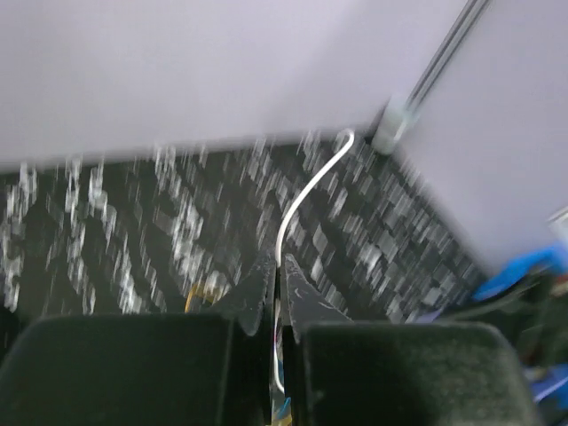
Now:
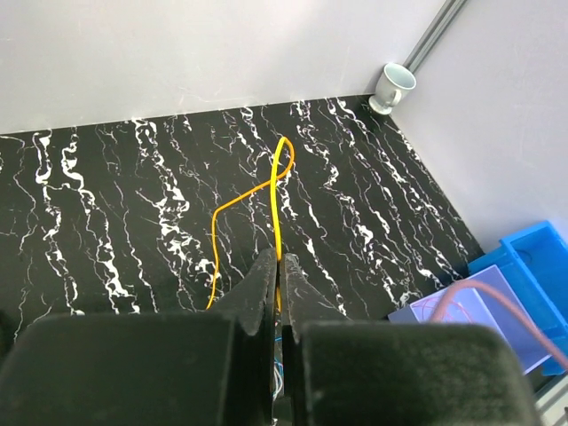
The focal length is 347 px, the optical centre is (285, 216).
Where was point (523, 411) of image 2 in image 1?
on the gripper
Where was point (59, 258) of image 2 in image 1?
[79, 278]
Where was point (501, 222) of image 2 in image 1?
[506, 252]
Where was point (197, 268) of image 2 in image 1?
[205, 291]
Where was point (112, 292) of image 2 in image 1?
[125, 310]
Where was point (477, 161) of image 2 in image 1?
[478, 194]
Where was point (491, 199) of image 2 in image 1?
[494, 229]
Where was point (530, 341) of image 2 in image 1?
on the gripper
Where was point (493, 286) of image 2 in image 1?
hidden
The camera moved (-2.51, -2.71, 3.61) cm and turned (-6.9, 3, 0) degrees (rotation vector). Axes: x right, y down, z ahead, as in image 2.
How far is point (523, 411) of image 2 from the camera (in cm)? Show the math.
Same point in image 1: it moves with the camera, so can't triangulate
Depth ≈ 2.9 cm
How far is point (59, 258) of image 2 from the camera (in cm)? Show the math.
Same point in image 1: (79, 278)
Lens distortion: small
With the camera's turn undone = (79, 278) rotated by (6.9, -3, 0) degrees = (57, 237)
Parallax in y = 237 - 258 = -21 px
Pixels from centre = 237 - 216 = 21 px
Depth = (focal length * move down - pixels from centre * move ahead) / parallax = (347 * (-2.71) - 21 * 3.61) / (-21) = (-940.37 - 75.81) / (-21) = -1016.18 / (-21) = 48.4 cm
